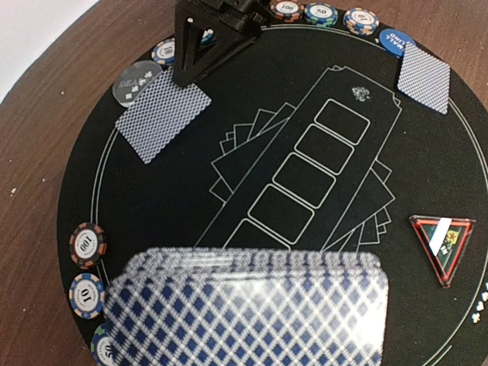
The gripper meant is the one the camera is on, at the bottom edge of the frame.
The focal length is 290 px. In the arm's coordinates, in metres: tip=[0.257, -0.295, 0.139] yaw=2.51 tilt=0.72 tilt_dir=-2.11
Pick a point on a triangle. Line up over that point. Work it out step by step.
Triangle: pixel (442, 236)
Where the gripper would land: (256, 365)
Offset right in the image ~ 0.154 m
Offset up in the image ~ 0.069 m
Image right, in the arm's axes = (cos(yaw), sin(yaw)) = (cos(2.51), sin(2.51)) = (-0.807, 0.590)
Image up, in the arm's axes = (-sin(yaw), cos(yaw)) = (-0.590, -0.807)
Move = offset right * image right + offset up * image up = 0.154 * (-0.807, 0.590) + 0.069 * (-0.590, -0.807) = (-0.165, 0.035) m
New position = tip + move = (0.257, -0.295) + (-0.165, 0.035) = (0.092, -0.260) m
Length of the move = sqrt((-0.165)**2 + 0.035**2) = 0.169 m
Lined up to begin with (within 0.02 m)? 0.169 >= 0.02, so no
